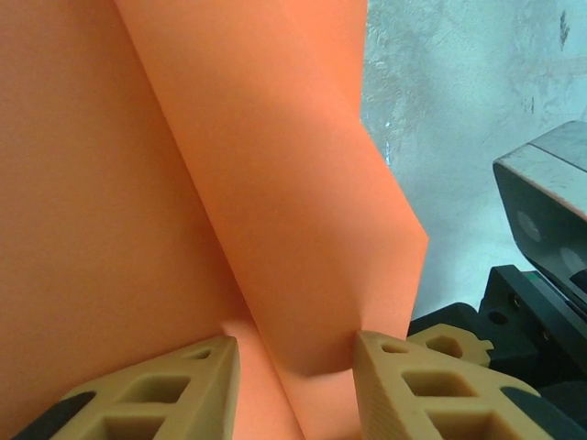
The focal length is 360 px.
Input: Please give distance of the point at [141, 239] from the point at [565, 92]. In cm, please. Round it. Spell it out.
Output: Thirty-seven centimetres.
Input: distance camera the point at [157, 364]
In cm, please. Round it. Spell it out.
Output: Seven centimetres.
Input: Can you tell how far the point at [116, 332] is from the camera (cm)? Round it. Spell it out.
Output: Seven centimetres.
